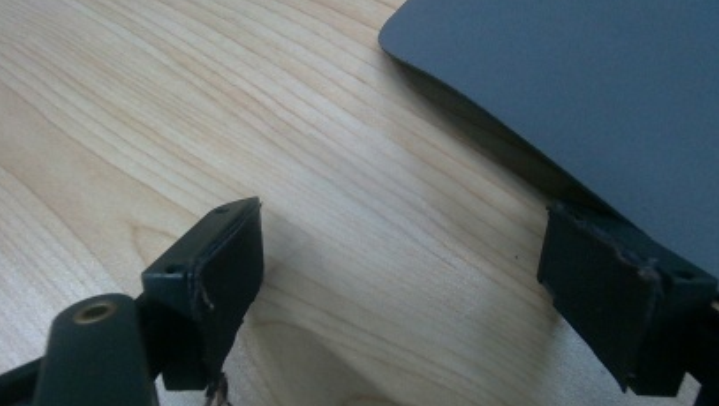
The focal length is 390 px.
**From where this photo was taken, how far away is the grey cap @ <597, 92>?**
94mm

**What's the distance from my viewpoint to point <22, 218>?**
114mm

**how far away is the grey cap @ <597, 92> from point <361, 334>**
85mm

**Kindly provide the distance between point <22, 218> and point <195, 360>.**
89mm

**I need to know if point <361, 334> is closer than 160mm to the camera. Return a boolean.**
true

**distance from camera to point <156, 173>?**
120mm

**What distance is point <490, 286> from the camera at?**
103mm

